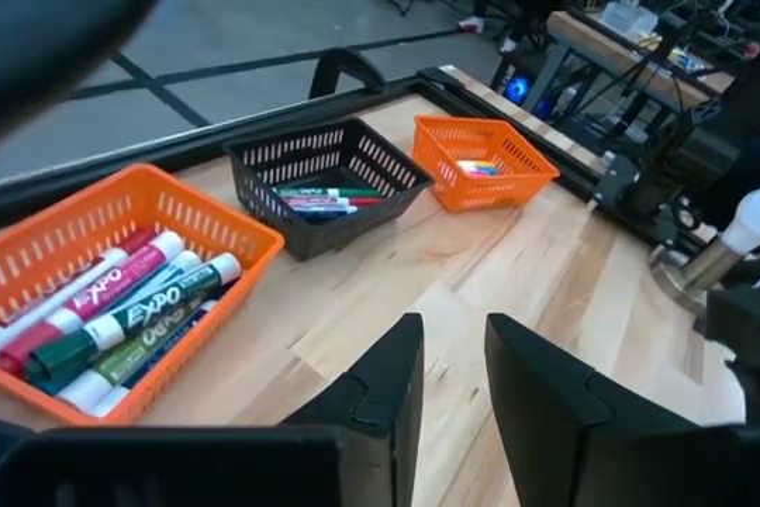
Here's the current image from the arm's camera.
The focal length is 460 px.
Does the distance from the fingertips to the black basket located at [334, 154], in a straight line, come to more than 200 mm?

Yep

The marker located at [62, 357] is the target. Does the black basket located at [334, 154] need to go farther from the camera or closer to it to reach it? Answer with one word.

closer

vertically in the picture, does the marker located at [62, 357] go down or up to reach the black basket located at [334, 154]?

up

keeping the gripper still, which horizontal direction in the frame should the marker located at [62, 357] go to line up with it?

right

